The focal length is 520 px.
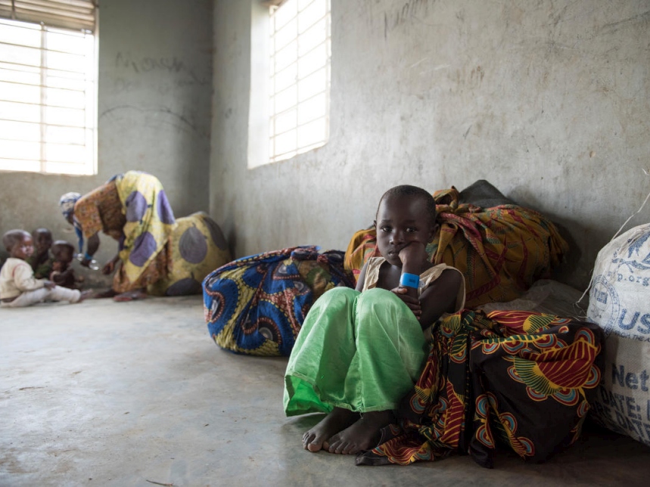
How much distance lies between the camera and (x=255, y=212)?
5.11 metres

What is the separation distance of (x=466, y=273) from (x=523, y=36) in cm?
112

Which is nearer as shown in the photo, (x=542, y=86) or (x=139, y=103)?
(x=542, y=86)

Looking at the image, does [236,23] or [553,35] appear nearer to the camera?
[553,35]

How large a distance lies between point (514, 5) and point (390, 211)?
129cm

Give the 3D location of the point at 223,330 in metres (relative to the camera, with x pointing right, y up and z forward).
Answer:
(-0.53, -0.46, 2.72)

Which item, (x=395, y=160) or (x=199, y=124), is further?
(x=199, y=124)

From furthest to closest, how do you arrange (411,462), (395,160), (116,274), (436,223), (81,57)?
(81,57)
(116,274)
(395,160)
(436,223)
(411,462)

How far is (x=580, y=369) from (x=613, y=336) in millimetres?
151

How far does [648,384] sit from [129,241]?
4.33 metres

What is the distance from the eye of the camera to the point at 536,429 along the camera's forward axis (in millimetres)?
1336

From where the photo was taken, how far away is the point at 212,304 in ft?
9.04

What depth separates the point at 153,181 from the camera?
4825 mm

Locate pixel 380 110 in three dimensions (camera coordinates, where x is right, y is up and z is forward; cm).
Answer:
(35, 84, 327)

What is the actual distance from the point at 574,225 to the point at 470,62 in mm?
1001

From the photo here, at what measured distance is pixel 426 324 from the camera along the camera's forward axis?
5.41 ft

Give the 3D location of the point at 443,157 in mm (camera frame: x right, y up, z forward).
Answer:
(633, 461, 2769)

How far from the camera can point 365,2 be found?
3400 millimetres

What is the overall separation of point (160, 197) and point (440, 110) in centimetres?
295

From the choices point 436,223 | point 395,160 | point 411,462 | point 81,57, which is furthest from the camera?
point 81,57

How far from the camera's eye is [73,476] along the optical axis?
1320 millimetres

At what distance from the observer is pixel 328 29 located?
416cm

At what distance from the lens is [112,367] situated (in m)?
2.40
